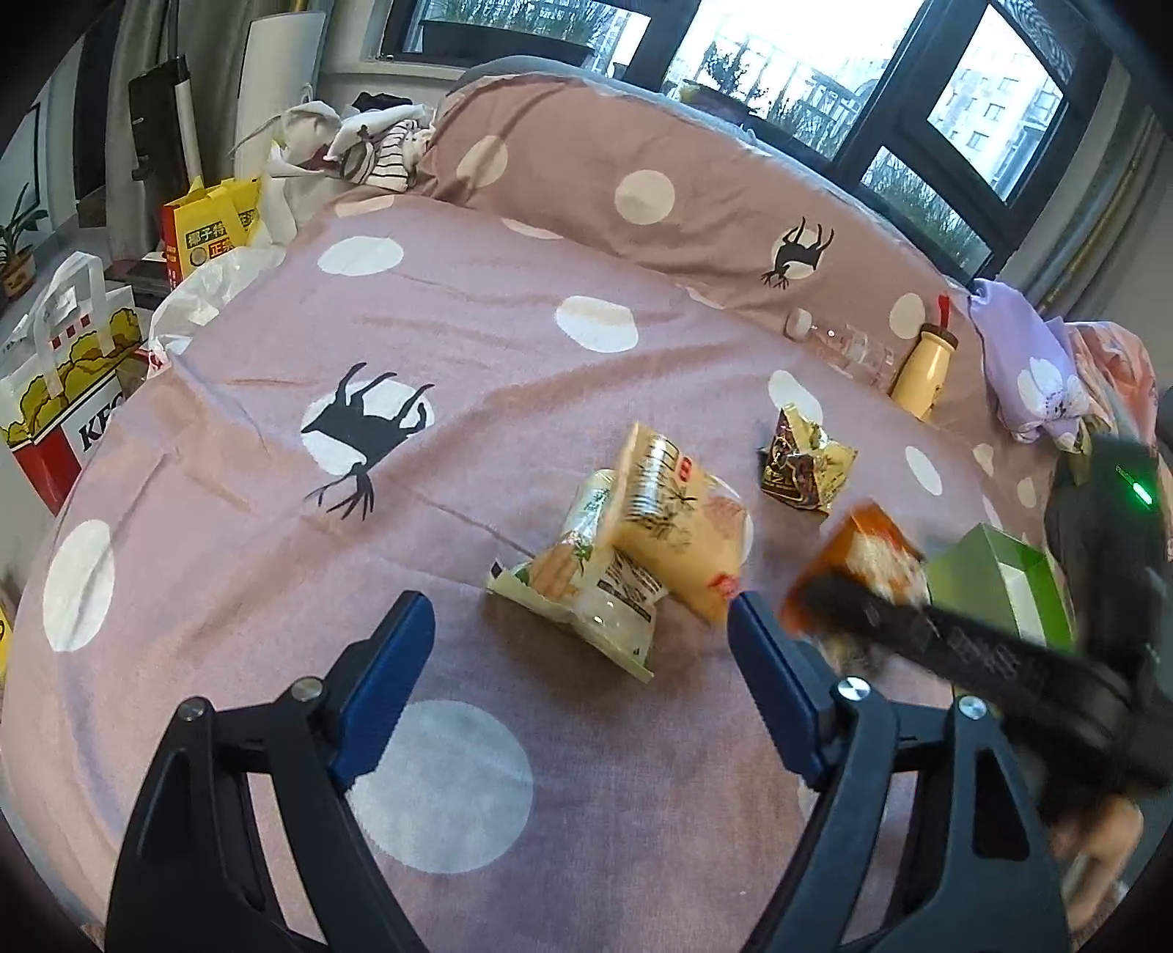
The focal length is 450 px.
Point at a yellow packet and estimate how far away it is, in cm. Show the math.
Pixel: (674, 517)
Edges: (616, 474), (740, 570)
Span in the image = √((740 - 616)² + (570 - 474)²) = 157 px
Actual span ≈ 7.4 cm
Depth = focal length × actual span / span in the image = 450 × 7.4 / 157 = 21.2 cm
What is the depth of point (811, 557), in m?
0.268
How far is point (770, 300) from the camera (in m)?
0.500
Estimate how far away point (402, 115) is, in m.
0.373
